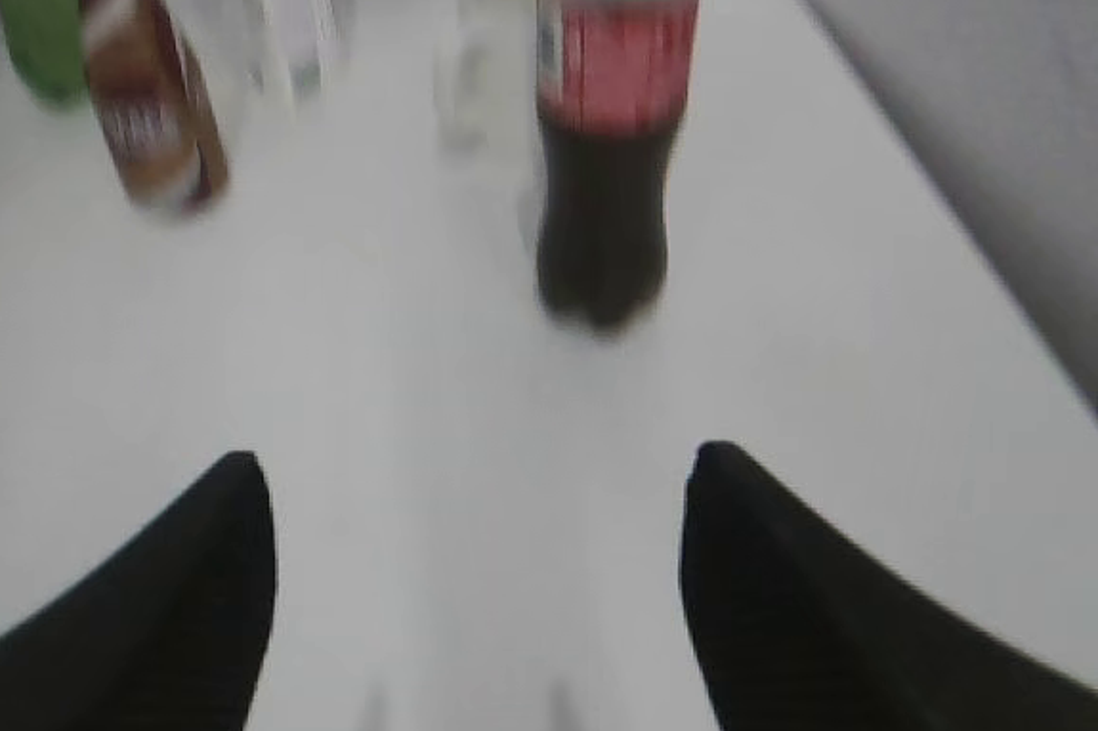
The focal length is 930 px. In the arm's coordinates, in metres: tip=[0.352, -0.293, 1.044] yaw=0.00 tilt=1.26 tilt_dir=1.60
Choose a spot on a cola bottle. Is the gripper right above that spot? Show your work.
Cola bottle: at (619, 132)
Going straight down, the gripper lands: below the picture
Error right in the picture ~ 0.047 m
Error up in the picture ~ 0.222 m
Picture right, in the arm's axes = (cos(yaw), sin(yaw)) = (cos(0.00), sin(0.00)) = (1.000, 0.000)
Picture up, in the arm's axes = (-sin(yaw), cos(yaw)) = (0.000, 1.000)
Move = error right * picture right + error up * picture up = 0.047 * (1.000, 0.000) + 0.222 * (0.000, 1.000) = (0.047, 0.222) m
Goal = tip + move = (0.352, -0.293) + (0.047, 0.222) = (0.399, -0.071) m
Length of the move = sqrt(0.047**2 + 0.222**2) = 0.227 m
Lined up (within 0.02 m)? 0.227 >= 0.02, so no
